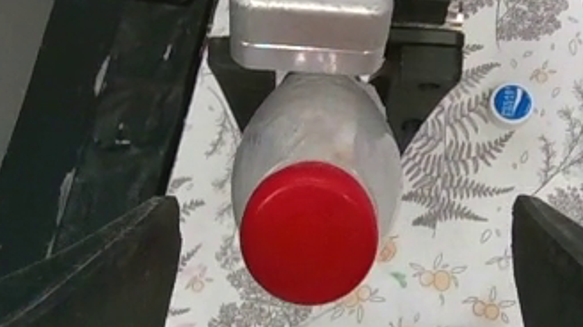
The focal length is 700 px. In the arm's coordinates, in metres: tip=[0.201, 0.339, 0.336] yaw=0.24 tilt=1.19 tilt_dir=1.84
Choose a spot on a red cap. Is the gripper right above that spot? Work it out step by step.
Red cap: at (308, 228)
Going straight down, the gripper lands at: (346, 220)
Offset right in the image ≈ -0.008 m
Offset up in the image ≈ -0.001 m
Image right, in the arm's axes = (cos(yaw), sin(yaw)) = (cos(0.24), sin(0.24)) = (0.971, 0.238)
Image up, in the arm's axes = (-sin(yaw), cos(yaw)) = (-0.238, 0.971)
Move = offset right · image right + offset up · image up = -0.008 · (0.971, 0.238) + (-0.001) · (-0.238, 0.971) = (-0.008, -0.003) m
Target = tip + move = (0.201, 0.339) + (-0.008, -0.003) = (0.193, 0.336) m
Length of the move = √((-0.008)² + (-0.003)²) = 0.009 m
Lined up (within 0.02 m)? 0.009 < 0.02, so yes
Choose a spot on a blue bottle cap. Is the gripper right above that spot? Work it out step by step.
Blue bottle cap: at (511, 100)
Going straight down, the gripper lands at: (346, 220)
Offset right in the image ≈ 0.086 m
Offset up in the image ≈ 0.134 m
Image right, in the arm's axes = (cos(yaw), sin(yaw)) = (cos(0.24), sin(0.24)) = (0.971, 0.238)
Image up, in the arm's axes = (-sin(yaw), cos(yaw)) = (-0.238, 0.971)
Move = offset right · image right + offset up · image up = 0.086 · (0.971, 0.238) + 0.134 · (-0.238, 0.971) = (0.052, 0.151) m
Target = tip + move = (0.201, 0.339) + (0.052, 0.151) = (0.253, 0.490) m
Length of the move = √(0.052² + 0.151²) = 0.160 m
Lined up (within 0.02 m)? 0.160 ≥ 0.02, so no
